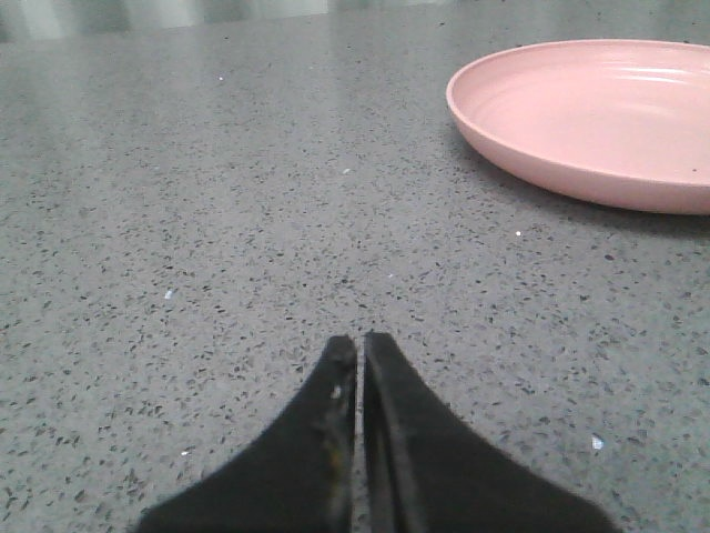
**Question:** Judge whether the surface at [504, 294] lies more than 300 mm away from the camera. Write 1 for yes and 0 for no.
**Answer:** 0

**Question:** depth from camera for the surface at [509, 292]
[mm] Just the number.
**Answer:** 204

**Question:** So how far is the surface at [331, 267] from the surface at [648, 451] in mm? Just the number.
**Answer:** 126

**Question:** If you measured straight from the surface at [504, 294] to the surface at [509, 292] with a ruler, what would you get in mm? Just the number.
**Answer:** 2

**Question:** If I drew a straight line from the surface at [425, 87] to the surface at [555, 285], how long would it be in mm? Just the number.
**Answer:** 233

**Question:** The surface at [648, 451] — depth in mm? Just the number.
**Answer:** 148

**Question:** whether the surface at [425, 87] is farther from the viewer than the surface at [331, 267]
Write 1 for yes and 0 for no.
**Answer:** 1

